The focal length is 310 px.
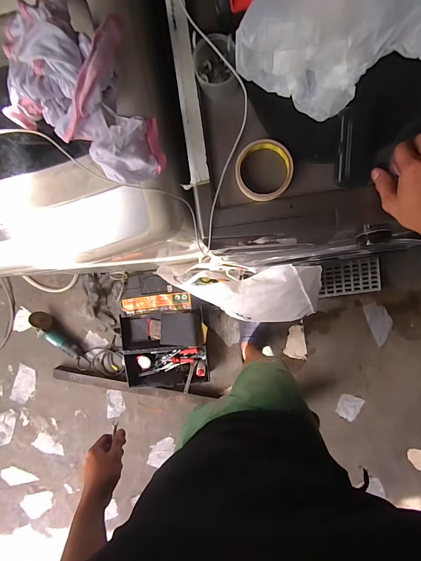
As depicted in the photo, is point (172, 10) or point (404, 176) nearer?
point (404, 176)

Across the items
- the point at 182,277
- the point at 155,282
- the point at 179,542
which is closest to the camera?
the point at 179,542

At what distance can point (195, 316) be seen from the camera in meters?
1.34

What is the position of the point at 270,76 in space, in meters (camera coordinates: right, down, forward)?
(0.086, -0.288, 0.447)

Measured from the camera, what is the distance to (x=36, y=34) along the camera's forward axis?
0.44 metres

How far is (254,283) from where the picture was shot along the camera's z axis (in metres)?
0.89

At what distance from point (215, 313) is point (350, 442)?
0.87 metres

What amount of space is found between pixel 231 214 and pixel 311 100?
0.667 ft

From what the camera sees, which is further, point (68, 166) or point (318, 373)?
point (318, 373)

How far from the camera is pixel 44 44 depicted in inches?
17.27

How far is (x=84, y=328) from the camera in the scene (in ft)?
4.94

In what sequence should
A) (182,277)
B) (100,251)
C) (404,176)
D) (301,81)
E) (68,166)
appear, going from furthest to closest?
(182,277)
(100,251)
(68,166)
(301,81)
(404,176)

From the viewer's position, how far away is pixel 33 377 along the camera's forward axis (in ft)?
5.12

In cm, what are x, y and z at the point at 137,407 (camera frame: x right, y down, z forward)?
(-34.5, 61.2, 146.6)

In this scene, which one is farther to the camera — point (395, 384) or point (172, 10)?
point (395, 384)

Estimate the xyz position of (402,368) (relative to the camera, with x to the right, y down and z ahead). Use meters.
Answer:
(0.884, 0.406, 1.339)

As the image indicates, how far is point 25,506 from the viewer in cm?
162.8

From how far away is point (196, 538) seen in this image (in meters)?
0.30

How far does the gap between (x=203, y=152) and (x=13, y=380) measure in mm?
1624

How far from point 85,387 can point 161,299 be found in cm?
68.8

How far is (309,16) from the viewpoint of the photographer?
351 mm

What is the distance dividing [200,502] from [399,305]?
129.2 centimetres

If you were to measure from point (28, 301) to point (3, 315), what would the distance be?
17.4 centimetres
